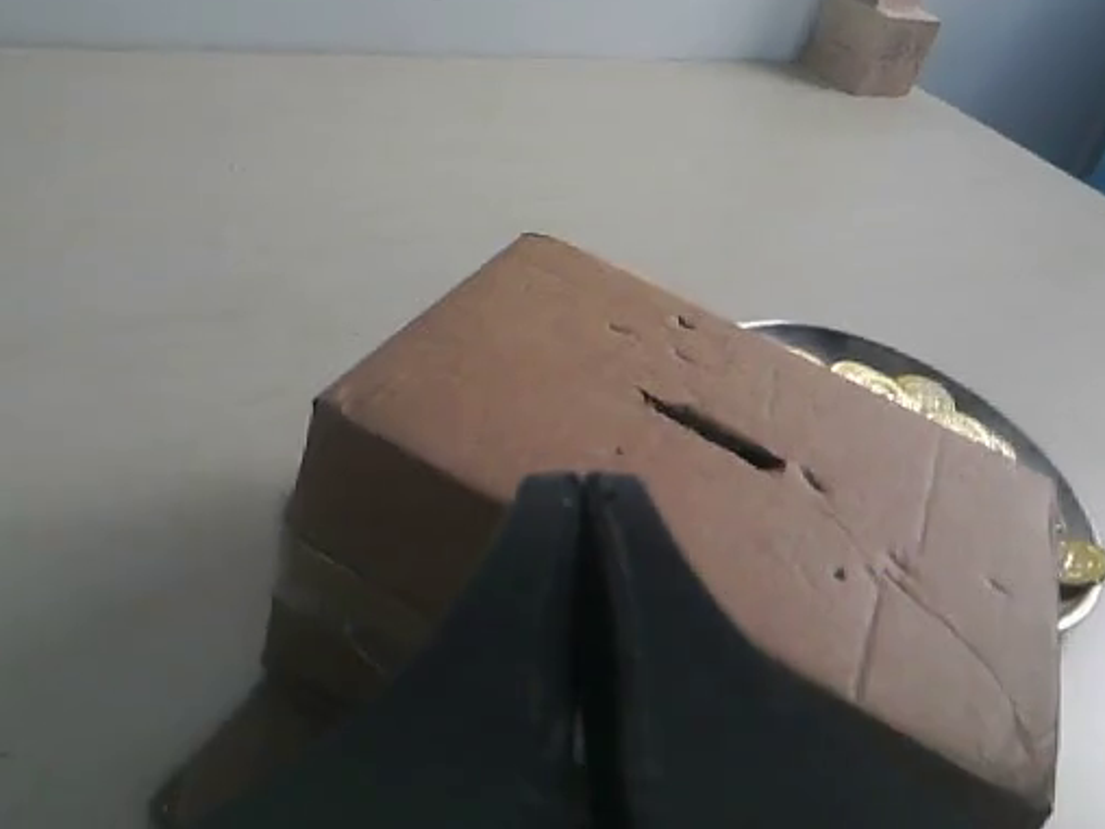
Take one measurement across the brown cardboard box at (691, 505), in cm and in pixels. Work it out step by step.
True size ≈ 19.3 cm
Endpoints: (319, 400), (1056, 608)
Size in the image = √((1056 - 319)² + (608 - 400)²) = 766 px
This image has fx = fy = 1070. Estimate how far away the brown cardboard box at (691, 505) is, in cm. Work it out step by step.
Depth = focal length · true size / size in the image = 1070 · 19.3 / 766 = 27.0 cm
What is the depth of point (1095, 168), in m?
1.612
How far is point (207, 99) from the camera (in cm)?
61.4
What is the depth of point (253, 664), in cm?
31.4
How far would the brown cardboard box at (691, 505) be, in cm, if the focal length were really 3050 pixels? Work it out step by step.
Depth = focal length · true size / size in the image = 3050 · 19.3 / 766 = 76.8 cm
